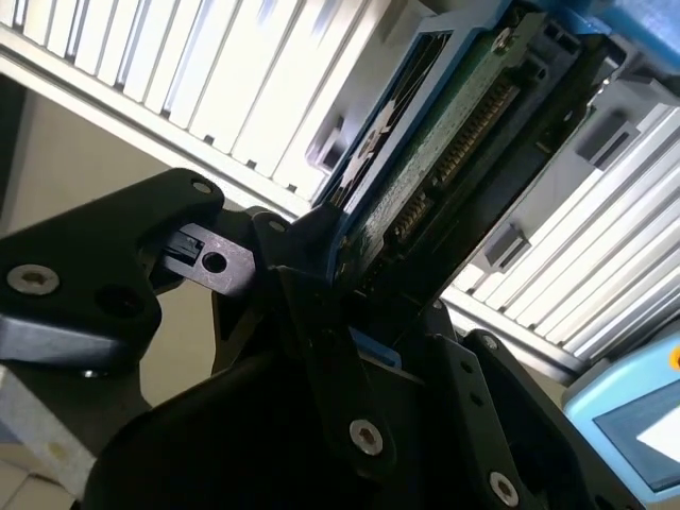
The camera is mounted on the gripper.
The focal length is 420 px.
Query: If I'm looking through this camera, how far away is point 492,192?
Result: 9.9 cm
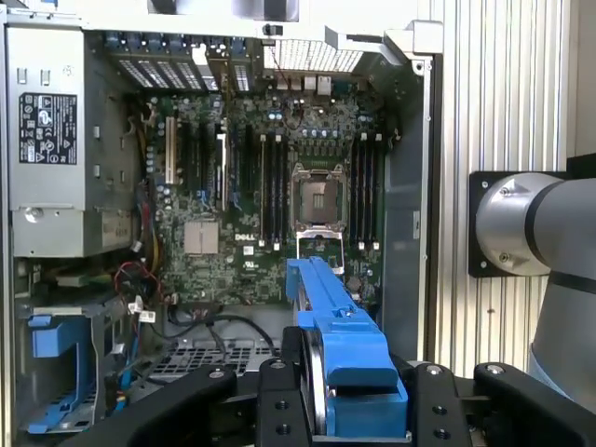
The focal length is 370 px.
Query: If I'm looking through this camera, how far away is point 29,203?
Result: 33.6 cm
